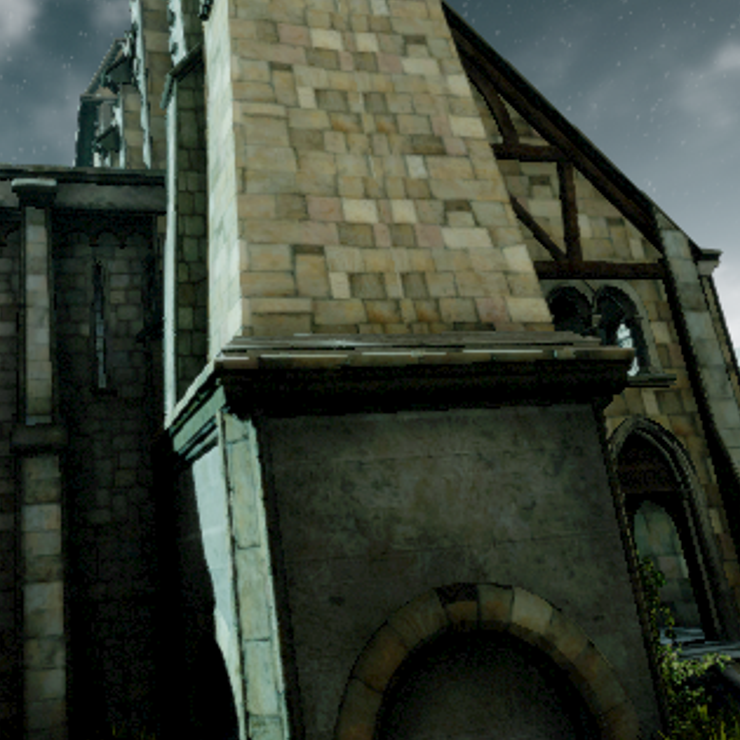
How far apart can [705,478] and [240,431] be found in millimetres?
9573

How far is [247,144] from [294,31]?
2.23 metres

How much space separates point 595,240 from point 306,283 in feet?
24.8

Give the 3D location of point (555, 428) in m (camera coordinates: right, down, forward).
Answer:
(2.14, 0.67, 9.65)

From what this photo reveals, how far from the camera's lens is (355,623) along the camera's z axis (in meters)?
7.99

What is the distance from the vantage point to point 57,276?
12.6 meters

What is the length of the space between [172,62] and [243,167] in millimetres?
6350

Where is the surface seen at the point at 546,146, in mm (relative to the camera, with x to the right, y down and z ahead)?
(3233, -4309, 15021)

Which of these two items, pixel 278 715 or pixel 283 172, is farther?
pixel 283 172

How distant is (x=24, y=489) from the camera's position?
425 inches

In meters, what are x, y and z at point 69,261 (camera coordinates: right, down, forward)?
(-5.44, -1.97, 12.78)

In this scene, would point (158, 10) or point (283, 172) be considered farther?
point (158, 10)

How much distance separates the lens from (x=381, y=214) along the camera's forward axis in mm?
10146

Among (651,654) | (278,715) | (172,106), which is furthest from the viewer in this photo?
(172,106)

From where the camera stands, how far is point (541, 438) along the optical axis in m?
9.53

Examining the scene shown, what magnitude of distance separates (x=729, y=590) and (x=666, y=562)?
2.26 m

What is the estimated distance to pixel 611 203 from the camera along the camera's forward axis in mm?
15339

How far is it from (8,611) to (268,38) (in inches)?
368

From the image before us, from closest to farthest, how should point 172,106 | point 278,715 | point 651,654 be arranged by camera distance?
1. point 278,715
2. point 651,654
3. point 172,106

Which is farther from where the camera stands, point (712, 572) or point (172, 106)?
point (712, 572)

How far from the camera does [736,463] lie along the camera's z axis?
14.2 meters

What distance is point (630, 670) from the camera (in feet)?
30.1

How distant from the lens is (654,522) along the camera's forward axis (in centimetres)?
1625
